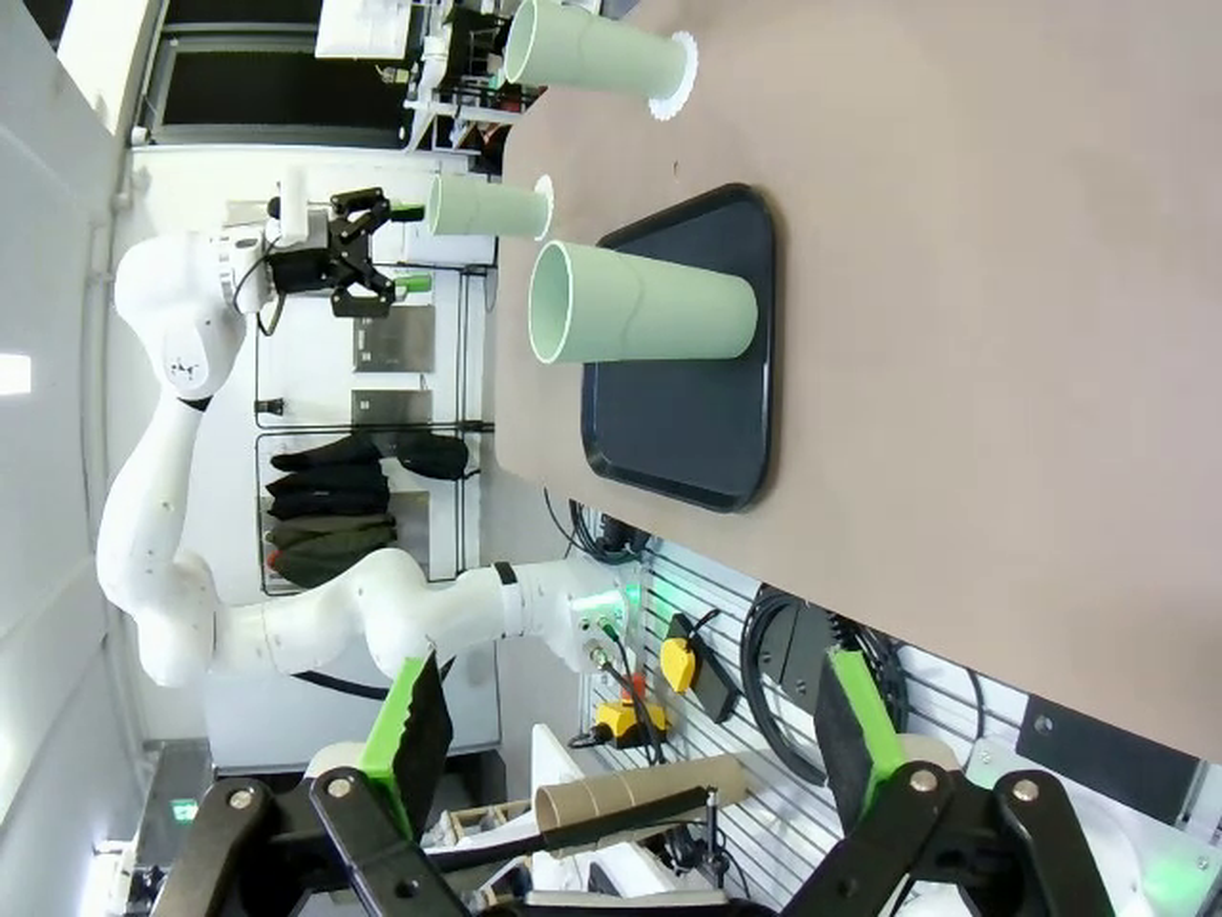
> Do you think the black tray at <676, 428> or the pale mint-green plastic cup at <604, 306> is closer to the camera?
The closer one is the pale mint-green plastic cup.
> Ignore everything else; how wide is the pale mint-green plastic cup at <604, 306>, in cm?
That'd be about 7.1 centimetres.
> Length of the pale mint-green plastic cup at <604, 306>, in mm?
About 171 millimetres, I think.
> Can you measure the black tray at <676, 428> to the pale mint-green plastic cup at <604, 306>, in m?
Estimated: 0.207 metres.
